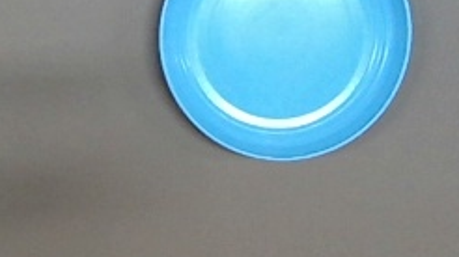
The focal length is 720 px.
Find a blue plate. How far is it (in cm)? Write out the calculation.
Location: (284, 32)
Edges: (159, 34), (411, 34)
Size in the image = 411 − 159 = 252 px
True size ≈ 19.7 cm
Distance = focal length × true size ÷ size in the image = 720 × 19.7 ÷ 252 = 56.3 cm
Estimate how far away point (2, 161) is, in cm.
60.0
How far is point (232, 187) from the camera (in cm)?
60.4
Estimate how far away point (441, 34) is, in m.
0.584
